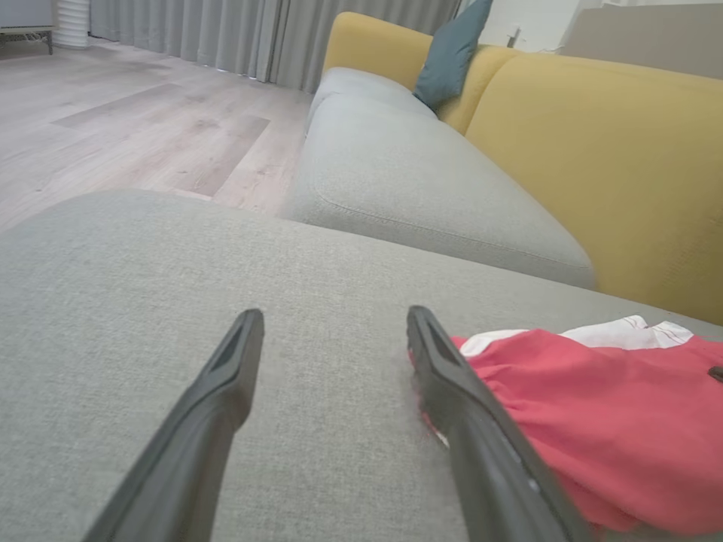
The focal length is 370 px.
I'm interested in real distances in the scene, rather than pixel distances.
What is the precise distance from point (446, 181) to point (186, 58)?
338.9 cm

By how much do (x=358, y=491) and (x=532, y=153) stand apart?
1.085m

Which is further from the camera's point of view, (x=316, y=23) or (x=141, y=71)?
(x=316, y=23)

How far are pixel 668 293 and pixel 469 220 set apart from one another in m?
0.354

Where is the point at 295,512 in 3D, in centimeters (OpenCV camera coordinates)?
(-2.9, 10.8, 15.7)

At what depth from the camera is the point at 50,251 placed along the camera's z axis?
25.6 cm

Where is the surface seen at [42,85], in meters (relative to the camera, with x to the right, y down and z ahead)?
(-1.515, -0.891, 1.624)

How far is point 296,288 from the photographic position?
291mm

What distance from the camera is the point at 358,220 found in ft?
1.910

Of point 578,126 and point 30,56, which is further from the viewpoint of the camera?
point 30,56

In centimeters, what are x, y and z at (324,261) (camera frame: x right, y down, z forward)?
(-3.5, -0.9, 34.3)

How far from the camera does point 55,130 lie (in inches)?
49.68

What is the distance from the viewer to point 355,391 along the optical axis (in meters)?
0.220

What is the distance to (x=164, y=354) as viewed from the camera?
0.672 ft

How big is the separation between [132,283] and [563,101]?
109.3cm

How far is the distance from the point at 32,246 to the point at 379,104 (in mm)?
1254

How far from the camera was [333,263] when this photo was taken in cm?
34.5

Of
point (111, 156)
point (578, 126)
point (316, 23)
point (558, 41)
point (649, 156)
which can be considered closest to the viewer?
point (649, 156)

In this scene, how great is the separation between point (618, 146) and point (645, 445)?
76.7 cm

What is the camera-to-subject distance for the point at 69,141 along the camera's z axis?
1.217 m

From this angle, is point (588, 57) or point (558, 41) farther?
point (558, 41)

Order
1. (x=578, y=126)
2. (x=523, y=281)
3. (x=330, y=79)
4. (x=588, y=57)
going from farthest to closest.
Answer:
(x=330, y=79) → (x=588, y=57) → (x=578, y=126) → (x=523, y=281)

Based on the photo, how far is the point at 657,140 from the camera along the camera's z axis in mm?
689
